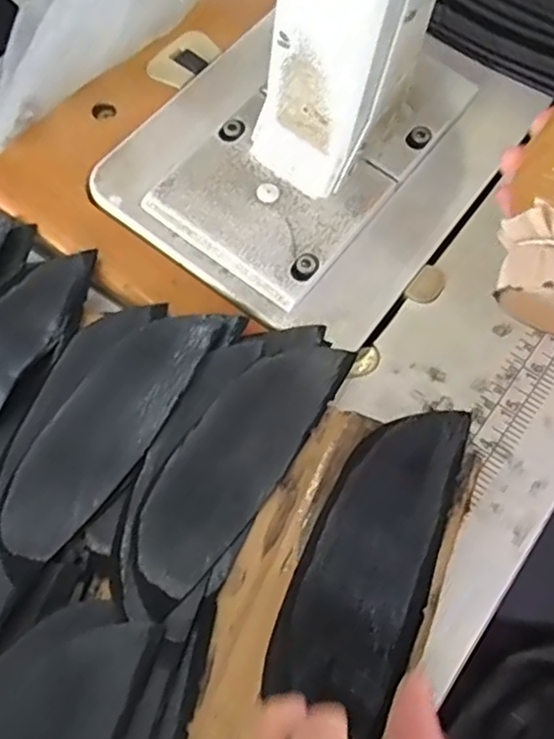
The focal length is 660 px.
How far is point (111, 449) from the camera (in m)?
0.309
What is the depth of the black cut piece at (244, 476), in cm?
30.5
